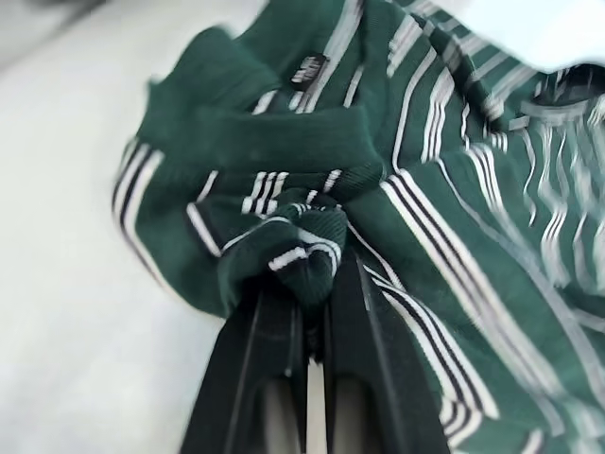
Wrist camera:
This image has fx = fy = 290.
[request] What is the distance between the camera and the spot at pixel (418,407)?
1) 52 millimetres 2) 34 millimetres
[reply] 1
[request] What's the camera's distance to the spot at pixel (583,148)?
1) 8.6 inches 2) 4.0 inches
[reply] 1
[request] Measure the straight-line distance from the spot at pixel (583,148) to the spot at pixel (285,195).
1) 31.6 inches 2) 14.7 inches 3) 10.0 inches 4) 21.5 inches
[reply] 3
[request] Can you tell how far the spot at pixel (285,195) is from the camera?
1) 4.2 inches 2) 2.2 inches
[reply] 1
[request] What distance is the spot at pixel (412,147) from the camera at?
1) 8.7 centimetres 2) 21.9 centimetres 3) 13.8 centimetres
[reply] 3
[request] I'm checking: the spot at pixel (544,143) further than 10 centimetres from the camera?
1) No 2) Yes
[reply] 2
